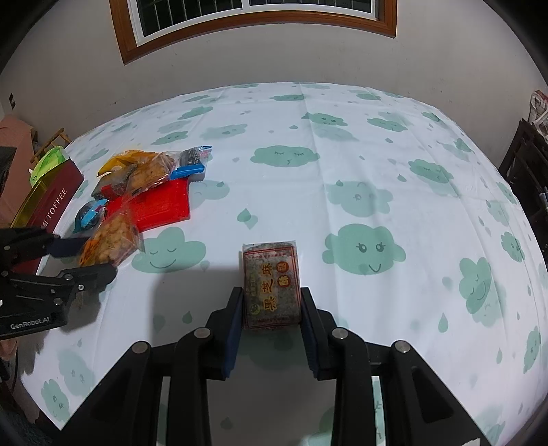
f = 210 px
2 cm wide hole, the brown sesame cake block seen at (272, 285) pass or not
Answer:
No.
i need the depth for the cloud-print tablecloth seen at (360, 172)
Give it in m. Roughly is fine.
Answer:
Approx. 0.19 m.
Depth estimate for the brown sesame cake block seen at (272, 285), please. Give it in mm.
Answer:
Approx. 110 mm.
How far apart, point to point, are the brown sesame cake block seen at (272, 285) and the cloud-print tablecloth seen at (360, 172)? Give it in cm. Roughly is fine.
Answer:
Approx. 16 cm.
